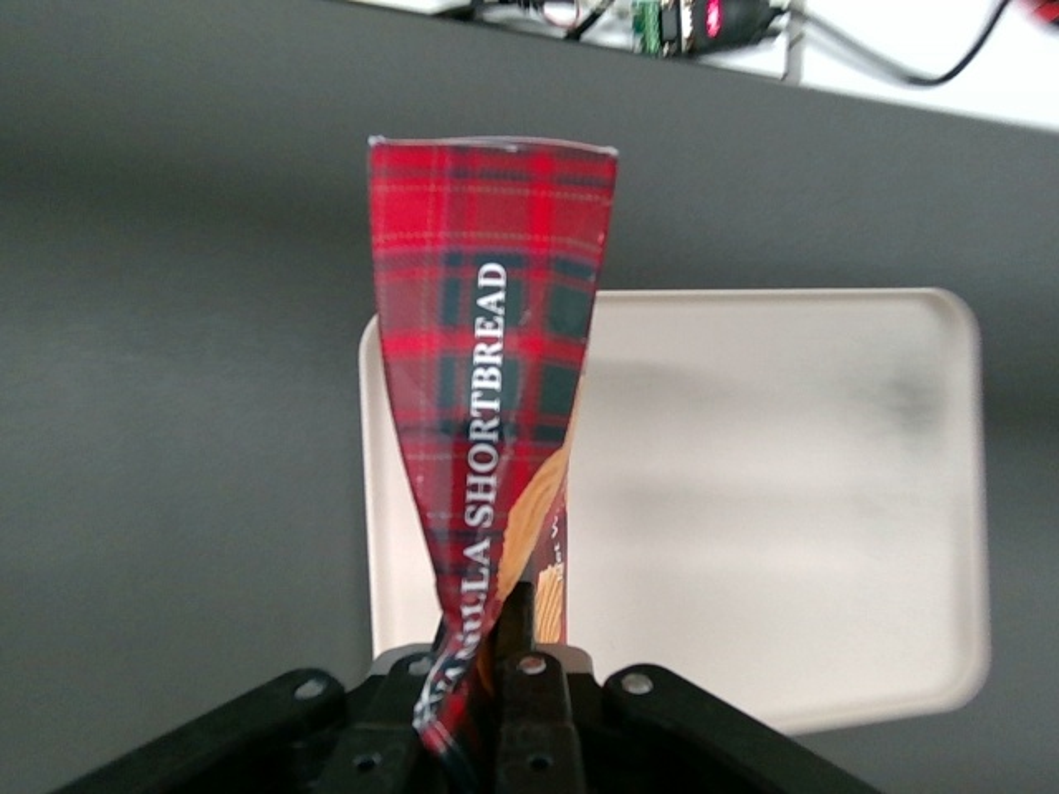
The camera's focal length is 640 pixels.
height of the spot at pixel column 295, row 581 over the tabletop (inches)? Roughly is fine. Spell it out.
Zero inches.
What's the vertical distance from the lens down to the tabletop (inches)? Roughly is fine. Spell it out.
Fourteen inches.
